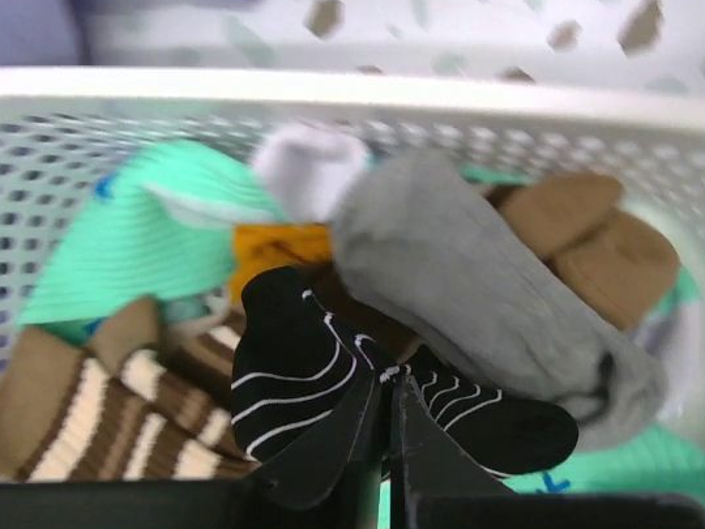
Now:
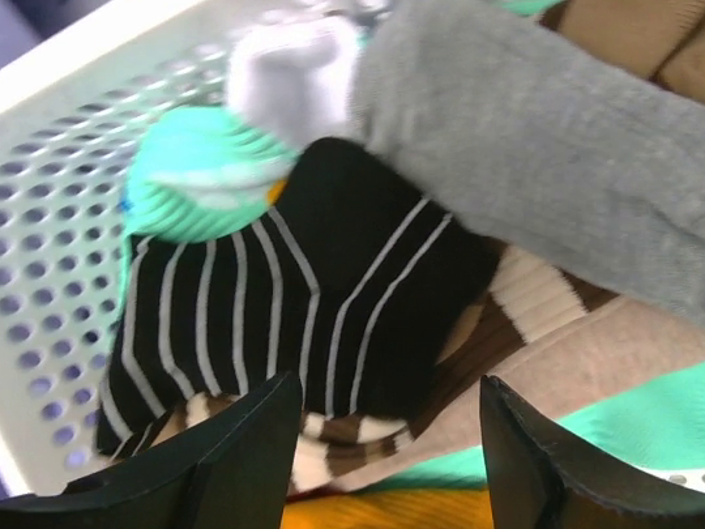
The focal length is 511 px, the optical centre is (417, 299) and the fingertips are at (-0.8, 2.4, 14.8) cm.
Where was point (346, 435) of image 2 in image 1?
[236, 451]
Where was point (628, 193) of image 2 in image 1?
[513, 330]
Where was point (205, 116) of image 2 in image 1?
[222, 162]
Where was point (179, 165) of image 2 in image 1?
[178, 185]
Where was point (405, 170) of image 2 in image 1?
[364, 258]
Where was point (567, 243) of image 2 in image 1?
[463, 349]
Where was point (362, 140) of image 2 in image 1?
[340, 225]
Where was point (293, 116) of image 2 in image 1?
[291, 188]
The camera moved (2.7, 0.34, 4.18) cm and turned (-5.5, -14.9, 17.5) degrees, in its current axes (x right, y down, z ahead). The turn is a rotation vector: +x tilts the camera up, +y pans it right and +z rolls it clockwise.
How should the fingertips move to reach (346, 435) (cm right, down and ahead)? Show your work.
In image 1: (236, 451)
Lens distortion: small
Corrected for the turn = (236, 451) rotated by (5.5, 14.9, -17.5) degrees = (419, 418)
Shift in x = 419 − 346 = 73 px
Pixels from centre = 419 − 417 = 2 px
Depth = (focal length × move right − pixels from centre × move ahead) / shift = (511 × 2.7 − 2 × 4.18) / 73 = (1379.7 − 8.36) / 73 = 1371.34 / 73 = 18.8 cm
Right of the camera = (x − centre x) × depth / focal length = (346 − 417) × 18.8 / 511 = -2.6 cm
Down from the camera = (y − centre y) × depth / focal length = (435 − 299) × 18.8 / 511 = 5.0 cm
From the fingertips = (right, down, depth) − fingertips = (-2.6, 5.0, 18.8) − (-0.8, 2.4, 14.8) = (-1.8, 2.6, 4.0) cm
Between the fingers? no
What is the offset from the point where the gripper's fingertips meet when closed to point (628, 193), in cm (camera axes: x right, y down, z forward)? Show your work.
In image 1: (513, 330)
Lens distortion: small
Corrected for the turn = (513, 330) rotated by (5.5, 14.9, -17.5) degrees = (657, 227)
Shift in y = 227 − 193 = 34 px
Pixels from centre = 227 − 299 = -72 px
Depth = (focal length × move down − pixels from centre × move ahead) / shift = (511 × 0.34 − (-72) × 4.18) / 34 = (173.74 − (-300.96)) / 34 = 474.7 / 34 = 14.0 cm
Right of the camera = (x − centre x) × depth / focal length = (628 − 417) × 14.0 / 511 = 5.8 cm
Down from the camera = (y − centre y) × depth / focal length = (193 − 299) × 14.0 / 511 = -2.9 cm
From the fingertips = (right, down, depth) − fingertips = (5.8, -2.9, 14.0) − (-0.8, 2.4, 14.8) = (6.6, -5.3, -0.8) cm
Between the fingers? no
